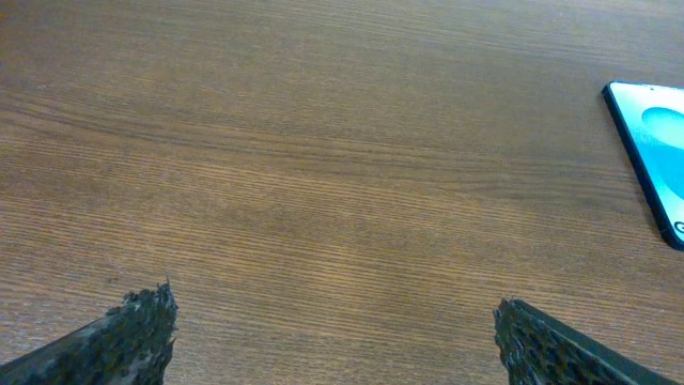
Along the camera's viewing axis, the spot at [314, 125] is 0.25 meters out.
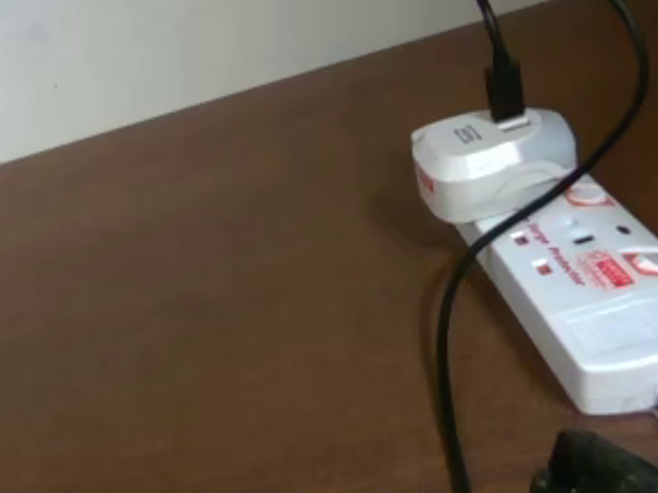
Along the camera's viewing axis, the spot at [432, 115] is 0.52 meters out.
